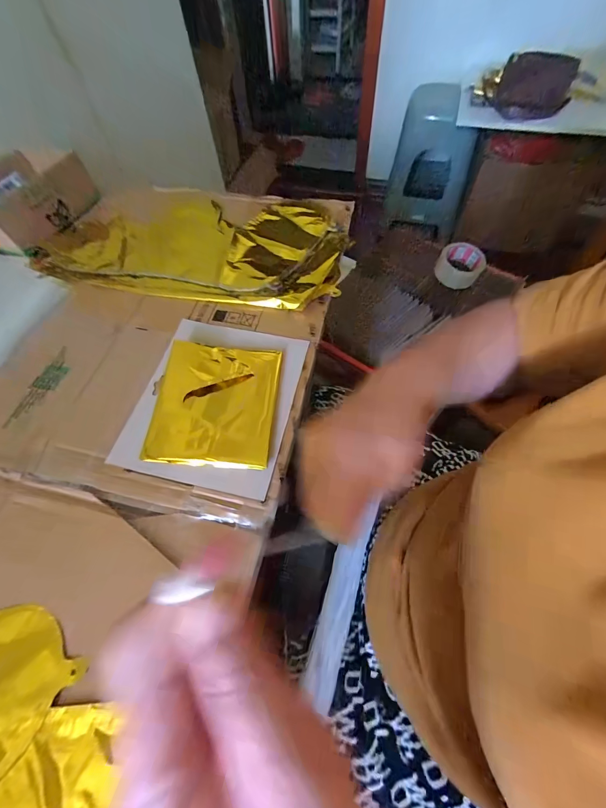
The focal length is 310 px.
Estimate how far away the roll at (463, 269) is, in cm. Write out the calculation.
Edge pixels: (434, 266), (486, 266)
Real size ≈ 11.6 cm
Apparent size = 486 − 434 = 52 px
Distance from the camera = focal length × real size ÷ apparent size = 310 × 11.6 ÷ 52 = 69.2 cm
